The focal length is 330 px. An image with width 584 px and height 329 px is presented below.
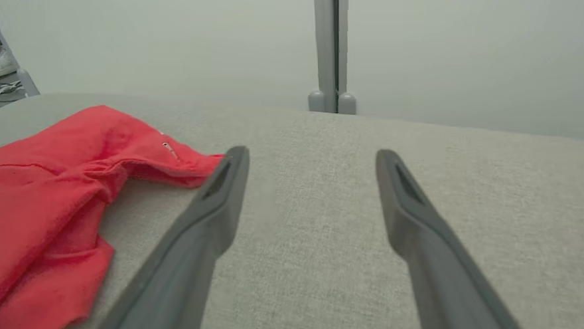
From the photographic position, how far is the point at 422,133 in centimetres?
36.0

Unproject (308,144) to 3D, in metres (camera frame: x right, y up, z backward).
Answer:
(0.018, 0.023, -0.356)

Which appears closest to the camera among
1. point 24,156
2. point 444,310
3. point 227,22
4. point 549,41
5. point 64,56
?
point 444,310

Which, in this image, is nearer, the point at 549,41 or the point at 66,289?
the point at 66,289

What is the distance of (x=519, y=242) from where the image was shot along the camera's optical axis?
230mm

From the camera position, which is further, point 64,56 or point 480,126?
point 64,56

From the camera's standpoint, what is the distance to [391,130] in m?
0.375

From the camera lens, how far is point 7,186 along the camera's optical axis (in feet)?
0.839

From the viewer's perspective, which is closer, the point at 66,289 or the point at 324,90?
the point at 66,289

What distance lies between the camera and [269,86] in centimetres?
76.3

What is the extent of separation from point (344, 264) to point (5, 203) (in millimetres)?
236

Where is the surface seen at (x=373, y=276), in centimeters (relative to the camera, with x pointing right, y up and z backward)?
(5.5, -7.5, -22.1)

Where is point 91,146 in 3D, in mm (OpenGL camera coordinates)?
(-178, 17, -301)

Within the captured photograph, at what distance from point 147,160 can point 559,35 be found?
0.636 m

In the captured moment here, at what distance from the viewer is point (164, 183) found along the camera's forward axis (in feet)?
1.032

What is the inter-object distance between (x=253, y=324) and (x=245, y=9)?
0.623 meters

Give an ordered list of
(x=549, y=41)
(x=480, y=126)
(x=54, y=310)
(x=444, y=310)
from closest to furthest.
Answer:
1. (x=444, y=310)
2. (x=54, y=310)
3. (x=549, y=41)
4. (x=480, y=126)

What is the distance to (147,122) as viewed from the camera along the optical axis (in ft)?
1.435

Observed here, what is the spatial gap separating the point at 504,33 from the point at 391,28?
0.194 m

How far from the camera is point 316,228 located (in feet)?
0.844

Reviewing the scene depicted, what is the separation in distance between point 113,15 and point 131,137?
62.8 cm

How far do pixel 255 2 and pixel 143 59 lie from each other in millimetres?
373

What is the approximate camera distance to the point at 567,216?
0.800 feet
